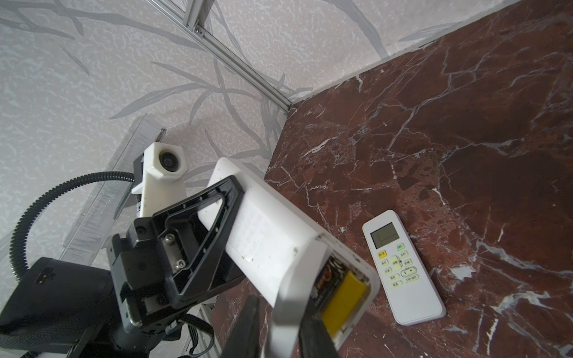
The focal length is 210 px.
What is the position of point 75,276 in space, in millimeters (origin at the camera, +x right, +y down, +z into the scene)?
(-176, 76, 170)

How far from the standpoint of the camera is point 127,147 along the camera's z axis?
1.629ft

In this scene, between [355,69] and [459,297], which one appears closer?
[459,297]

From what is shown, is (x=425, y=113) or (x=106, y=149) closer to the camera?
(x=425, y=113)

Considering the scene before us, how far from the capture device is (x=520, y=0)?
32.6 centimetres

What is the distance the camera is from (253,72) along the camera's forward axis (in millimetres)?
747

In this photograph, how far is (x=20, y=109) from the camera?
1.502 feet

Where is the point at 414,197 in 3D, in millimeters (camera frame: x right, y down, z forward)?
(186, 26, 324)

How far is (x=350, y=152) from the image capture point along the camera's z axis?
460 millimetres

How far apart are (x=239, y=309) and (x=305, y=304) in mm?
537

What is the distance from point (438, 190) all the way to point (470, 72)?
0.180 metres

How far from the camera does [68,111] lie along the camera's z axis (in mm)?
504

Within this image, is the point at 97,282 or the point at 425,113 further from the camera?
the point at 425,113

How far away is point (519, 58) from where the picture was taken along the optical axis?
0.296 metres

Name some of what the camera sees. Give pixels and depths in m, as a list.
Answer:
- yellow battery (343,299): 0.103 m
- white battery cover (287,306): 0.080 m
- white remote control (268,226): 0.127 m

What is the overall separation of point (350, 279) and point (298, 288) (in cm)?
3.1

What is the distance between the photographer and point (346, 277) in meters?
0.104

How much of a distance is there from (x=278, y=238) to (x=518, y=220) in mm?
269
